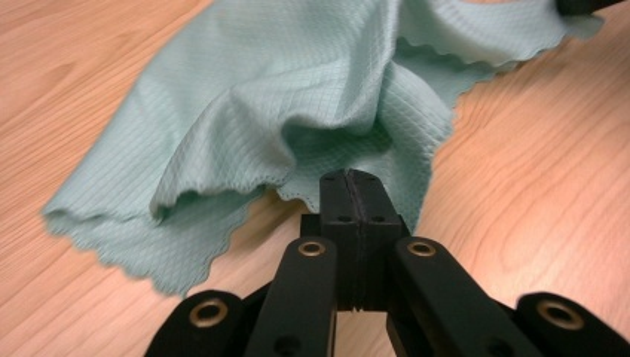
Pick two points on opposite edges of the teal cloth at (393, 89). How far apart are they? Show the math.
Physical size ~ 25.9 cm
Endpoints: (59, 189), (595, 29)
Apparent size = sqrt((595 - 59)**2 + (189 - 29)**2) = 559 px
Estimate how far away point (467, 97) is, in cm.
16.3
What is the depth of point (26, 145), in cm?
15.5
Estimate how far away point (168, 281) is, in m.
0.107
